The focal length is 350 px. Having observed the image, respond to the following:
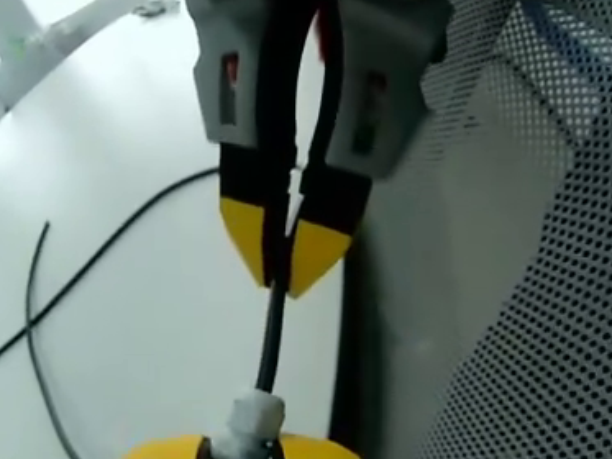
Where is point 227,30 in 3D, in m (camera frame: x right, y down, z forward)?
(-0.022, -0.065, 0.097)

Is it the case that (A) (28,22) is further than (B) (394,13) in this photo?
Yes

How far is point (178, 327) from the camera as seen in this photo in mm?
236

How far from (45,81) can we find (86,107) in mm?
781

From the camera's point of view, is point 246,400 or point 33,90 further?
point 33,90

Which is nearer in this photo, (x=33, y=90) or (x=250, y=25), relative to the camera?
(x=250, y=25)

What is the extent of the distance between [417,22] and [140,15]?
1574 mm

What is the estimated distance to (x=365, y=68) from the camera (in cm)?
8.9

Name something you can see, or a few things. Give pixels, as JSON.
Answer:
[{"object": "white cable gland", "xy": [250, 422]}]

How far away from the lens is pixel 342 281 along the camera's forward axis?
0.243m

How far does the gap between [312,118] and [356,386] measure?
0.936ft

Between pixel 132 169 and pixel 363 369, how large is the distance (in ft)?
1.139

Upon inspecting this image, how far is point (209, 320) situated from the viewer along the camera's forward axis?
237 millimetres

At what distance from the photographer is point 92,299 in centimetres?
26.5

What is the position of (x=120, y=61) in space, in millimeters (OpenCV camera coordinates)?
(-468, -479, 767)

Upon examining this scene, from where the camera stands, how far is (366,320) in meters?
0.228

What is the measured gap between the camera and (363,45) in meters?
0.085

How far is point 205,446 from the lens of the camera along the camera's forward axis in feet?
0.305
